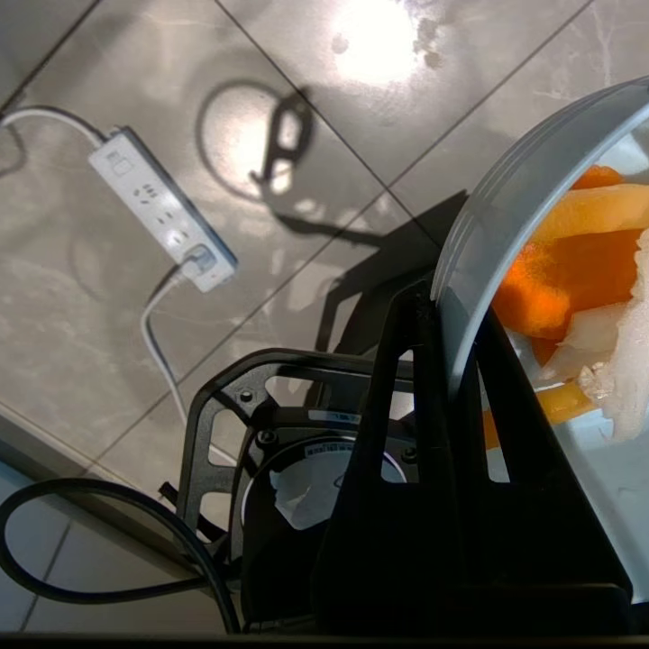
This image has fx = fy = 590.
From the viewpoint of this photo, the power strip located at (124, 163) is 69.0 centimetres away.
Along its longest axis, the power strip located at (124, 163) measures 21.2 centimetres.
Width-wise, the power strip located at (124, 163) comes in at 6.2 centimetres.
